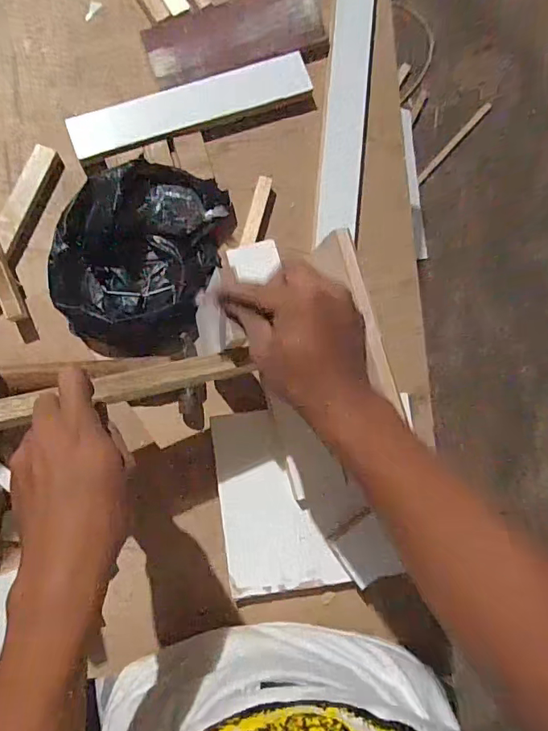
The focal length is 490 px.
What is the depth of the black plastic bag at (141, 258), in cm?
55.3
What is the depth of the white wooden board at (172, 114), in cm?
58.3
